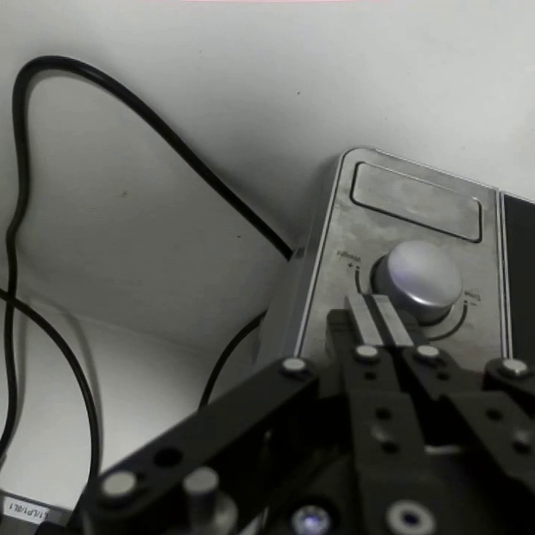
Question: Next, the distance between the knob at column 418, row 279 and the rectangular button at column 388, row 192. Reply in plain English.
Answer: approx 5 cm

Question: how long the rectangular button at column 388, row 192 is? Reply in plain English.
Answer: Somewhere around 6 cm.

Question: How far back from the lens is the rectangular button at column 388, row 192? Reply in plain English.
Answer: 23 cm.

